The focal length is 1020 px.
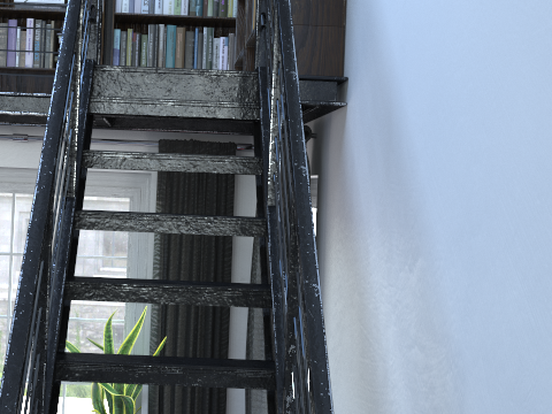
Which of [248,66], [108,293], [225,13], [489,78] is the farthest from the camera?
[225,13]

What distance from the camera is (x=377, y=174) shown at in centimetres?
284

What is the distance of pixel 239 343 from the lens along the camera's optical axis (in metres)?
5.44

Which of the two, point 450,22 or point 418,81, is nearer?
point 450,22

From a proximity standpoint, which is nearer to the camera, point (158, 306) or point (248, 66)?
point (248, 66)

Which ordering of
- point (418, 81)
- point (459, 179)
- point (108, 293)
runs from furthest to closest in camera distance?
1. point (108, 293)
2. point (418, 81)
3. point (459, 179)

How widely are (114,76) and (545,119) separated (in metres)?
1.90

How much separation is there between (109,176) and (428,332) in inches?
136

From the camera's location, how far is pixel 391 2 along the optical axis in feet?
9.02

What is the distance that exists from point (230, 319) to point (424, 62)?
128 inches

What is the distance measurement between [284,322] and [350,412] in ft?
2.52

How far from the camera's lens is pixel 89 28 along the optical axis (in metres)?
3.21

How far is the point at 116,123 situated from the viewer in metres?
5.29

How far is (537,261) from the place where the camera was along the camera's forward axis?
164cm

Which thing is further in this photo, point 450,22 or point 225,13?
point 225,13

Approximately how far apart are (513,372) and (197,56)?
3.63 meters

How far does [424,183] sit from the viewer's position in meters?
2.33

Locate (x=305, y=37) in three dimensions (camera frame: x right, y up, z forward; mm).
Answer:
(96, 567, 3419)

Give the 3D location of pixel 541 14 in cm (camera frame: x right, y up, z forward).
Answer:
(42, 31, 166)

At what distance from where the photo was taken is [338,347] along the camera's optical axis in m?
3.35

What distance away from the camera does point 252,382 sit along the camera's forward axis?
248cm

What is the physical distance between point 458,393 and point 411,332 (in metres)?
0.39

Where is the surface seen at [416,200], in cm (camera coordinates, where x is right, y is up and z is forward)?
(32, 2, 240)
